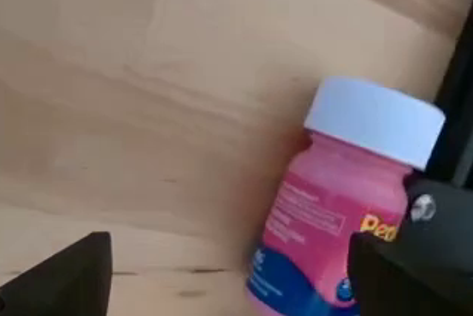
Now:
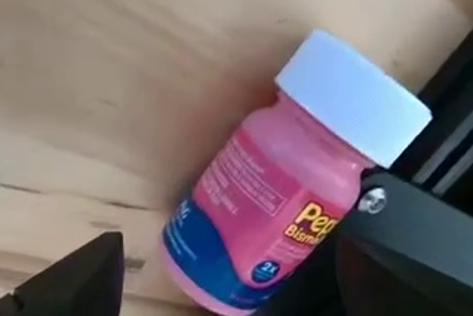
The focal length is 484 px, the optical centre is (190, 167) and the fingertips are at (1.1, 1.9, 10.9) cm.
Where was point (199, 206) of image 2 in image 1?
[271, 248]
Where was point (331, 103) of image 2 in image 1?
[355, 125]
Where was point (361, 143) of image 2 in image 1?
[392, 150]
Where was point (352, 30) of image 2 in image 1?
[356, 70]
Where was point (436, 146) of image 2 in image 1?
[463, 145]
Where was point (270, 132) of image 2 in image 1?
[312, 165]
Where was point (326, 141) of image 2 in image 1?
[363, 159]
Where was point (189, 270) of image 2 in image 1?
[278, 307]
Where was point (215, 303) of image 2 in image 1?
out of view
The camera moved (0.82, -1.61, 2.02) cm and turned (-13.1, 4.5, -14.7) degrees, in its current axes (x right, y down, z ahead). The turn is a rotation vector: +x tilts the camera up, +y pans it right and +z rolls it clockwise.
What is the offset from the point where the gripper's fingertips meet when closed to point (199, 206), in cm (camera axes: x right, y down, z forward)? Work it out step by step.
In image 1: (271, 248)
Lens distortion: small
With the camera's turn undone = (271, 248) rotated by (13.1, -4.5, 14.7) degrees = (223, 150)
Shift in y = 150 - 206 = -56 px
Pixels from centre = 150 - 167 = -17 px
Depth = (focal length * move down - pixels from centre * move ahead) / shift = (484 * (-1.61) - (-17) * 2.02) / (-56) = (-779.24 - (-34.34)) / (-56) = -744.9 / (-56) = 13.3 cm
Right of the camera = (x - centre x) * depth / focal length = (199 - 190) * 13.3 / 484 = 0.2 cm
Down from the camera = (y - centre y) * depth / focal length = (206 - 167) * 13.3 / 484 = 1.1 cm
From the fingertips = (right, down, depth) - fingertips = (0.2, 1.1, 13.3) - (1.1, 1.9, 10.9) = (-0.9, -0.8, 2.4) cm
Would closing now pinch that exact spot? no
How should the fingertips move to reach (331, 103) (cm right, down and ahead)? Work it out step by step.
In image 1: (355, 125)
Lens distortion: small
With the camera's turn undone = (355, 125) rotated by (13.1, -4.5, 14.7) degrees = (339, 53)
Shift in y = 53 - 103 = -50 px
Pixels from centre = 53 - 167 = -114 px
Depth = (focal length * move down - pixels from centre * move ahead) / shift = (484 * (-1.61) - (-114) * 2.02) / (-50) = (-779.24 - (-230.28)) / (-50) = -548.96 / (-50) = 11.0 cm
Right of the camera = (x - centre x) * depth / focal length = (331 - 190) * 11.0 / 484 = 3.2 cm
Down from the camera = (y - centre y) * depth / focal length = (103 - 167) * 11.0 / 484 = -1.5 cm
From the fingertips = (right, down, depth) - fingertips = (3.2, -1.5, 11.0) - (1.1, 1.9, 10.9) = (2.1, -3.4, 0.1) cm
Would closing now pinch that exact spot? no
